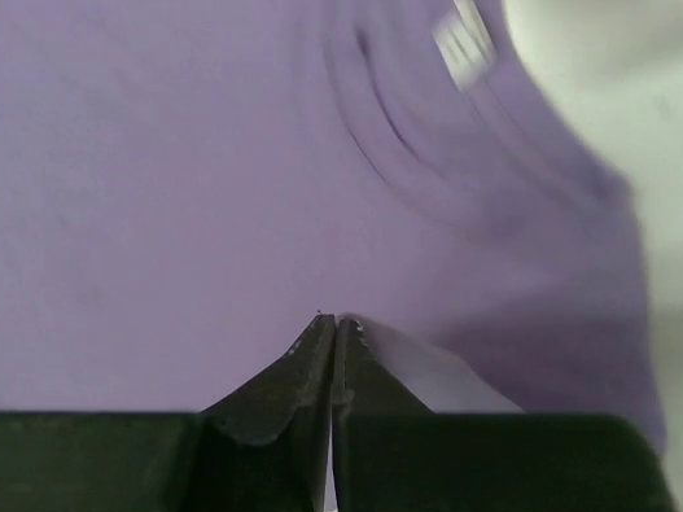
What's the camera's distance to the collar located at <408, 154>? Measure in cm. 25.2
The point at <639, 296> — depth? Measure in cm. 21.8
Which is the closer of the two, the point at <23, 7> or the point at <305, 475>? point at <305, 475>
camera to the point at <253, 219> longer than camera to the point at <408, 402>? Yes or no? Yes
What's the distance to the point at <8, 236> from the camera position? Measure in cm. 40.3
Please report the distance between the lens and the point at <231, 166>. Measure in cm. 29.9
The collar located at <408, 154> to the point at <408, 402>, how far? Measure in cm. 18.5
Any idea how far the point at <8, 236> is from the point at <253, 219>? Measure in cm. 23.4
